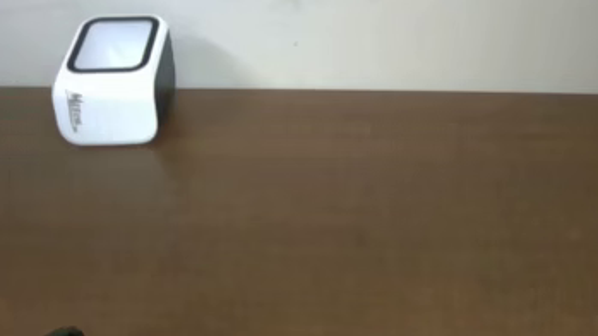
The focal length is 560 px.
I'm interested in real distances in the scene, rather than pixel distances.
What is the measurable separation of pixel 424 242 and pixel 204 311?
0.153 meters

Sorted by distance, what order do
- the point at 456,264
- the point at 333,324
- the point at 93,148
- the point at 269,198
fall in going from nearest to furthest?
the point at 333,324, the point at 456,264, the point at 269,198, the point at 93,148

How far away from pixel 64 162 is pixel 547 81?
0.498 m

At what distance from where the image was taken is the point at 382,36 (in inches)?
23.40

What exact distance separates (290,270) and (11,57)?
0.476 meters

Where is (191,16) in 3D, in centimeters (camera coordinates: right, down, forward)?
(-11.4, -16.4, 61.3)

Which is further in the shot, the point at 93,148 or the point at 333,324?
the point at 93,148

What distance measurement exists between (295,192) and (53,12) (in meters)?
0.370

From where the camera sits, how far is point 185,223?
425 mm

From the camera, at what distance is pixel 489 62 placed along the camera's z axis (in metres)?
0.593

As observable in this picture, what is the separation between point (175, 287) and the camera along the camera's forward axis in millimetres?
365

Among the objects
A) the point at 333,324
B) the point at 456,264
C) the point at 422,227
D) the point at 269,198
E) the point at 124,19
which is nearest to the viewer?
the point at 333,324

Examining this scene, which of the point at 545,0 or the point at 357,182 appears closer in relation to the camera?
the point at 357,182

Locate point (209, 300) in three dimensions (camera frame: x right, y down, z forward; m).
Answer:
(-0.053, 0.081, 0.352)

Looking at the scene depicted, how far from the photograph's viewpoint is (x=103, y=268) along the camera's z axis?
0.388 m

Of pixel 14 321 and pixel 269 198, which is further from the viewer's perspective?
pixel 269 198

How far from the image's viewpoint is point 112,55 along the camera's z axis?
1.775 feet

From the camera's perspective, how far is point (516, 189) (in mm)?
435

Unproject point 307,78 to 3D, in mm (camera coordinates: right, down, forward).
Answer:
(12, -102, 632)

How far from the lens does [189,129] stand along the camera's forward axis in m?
0.564

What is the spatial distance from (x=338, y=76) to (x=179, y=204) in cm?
26.0

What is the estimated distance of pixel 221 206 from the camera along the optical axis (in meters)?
0.442

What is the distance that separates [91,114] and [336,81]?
25.6 centimetres
